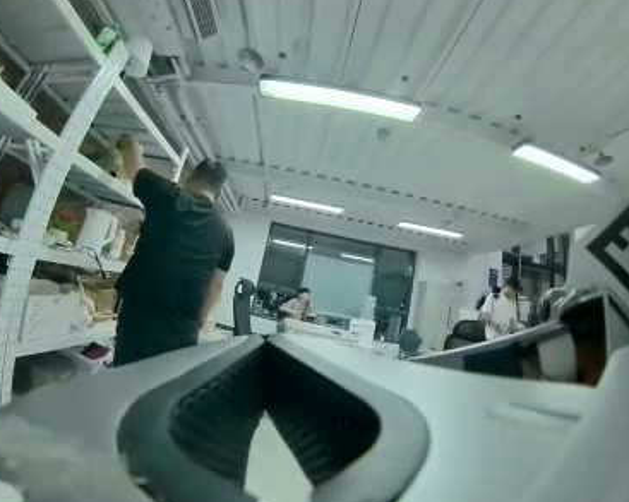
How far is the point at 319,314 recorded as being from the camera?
5.260 metres

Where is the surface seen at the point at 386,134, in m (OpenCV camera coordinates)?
(0.793, -1.187, 2.560)

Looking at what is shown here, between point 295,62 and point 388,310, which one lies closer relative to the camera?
point 295,62

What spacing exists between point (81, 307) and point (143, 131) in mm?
1095

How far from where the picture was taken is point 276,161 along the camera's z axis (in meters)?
3.534

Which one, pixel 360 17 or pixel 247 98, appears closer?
pixel 360 17

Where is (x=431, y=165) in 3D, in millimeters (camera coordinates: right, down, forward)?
(1454, -992, 3025)

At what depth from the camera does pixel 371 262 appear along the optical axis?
18.432ft

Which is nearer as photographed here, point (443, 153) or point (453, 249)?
point (443, 153)

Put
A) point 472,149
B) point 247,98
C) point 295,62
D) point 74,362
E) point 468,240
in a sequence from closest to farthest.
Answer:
point 74,362 → point 295,62 → point 247,98 → point 472,149 → point 468,240

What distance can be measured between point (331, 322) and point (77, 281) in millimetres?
4568

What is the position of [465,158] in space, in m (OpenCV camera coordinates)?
(1.761, -0.980, 2.744)

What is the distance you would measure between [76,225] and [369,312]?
494.4cm

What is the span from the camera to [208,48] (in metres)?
1.602

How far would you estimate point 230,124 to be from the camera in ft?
8.865

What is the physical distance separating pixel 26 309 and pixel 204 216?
845 millimetres

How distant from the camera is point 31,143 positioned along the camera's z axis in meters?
0.596

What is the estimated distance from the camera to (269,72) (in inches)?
73.04

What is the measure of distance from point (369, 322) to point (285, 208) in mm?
2702

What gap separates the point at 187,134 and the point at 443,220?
4004 millimetres

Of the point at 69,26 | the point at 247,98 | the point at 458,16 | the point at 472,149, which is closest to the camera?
the point at 69,26

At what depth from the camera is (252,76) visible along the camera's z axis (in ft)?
6.008

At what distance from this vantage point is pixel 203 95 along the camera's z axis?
2.187m
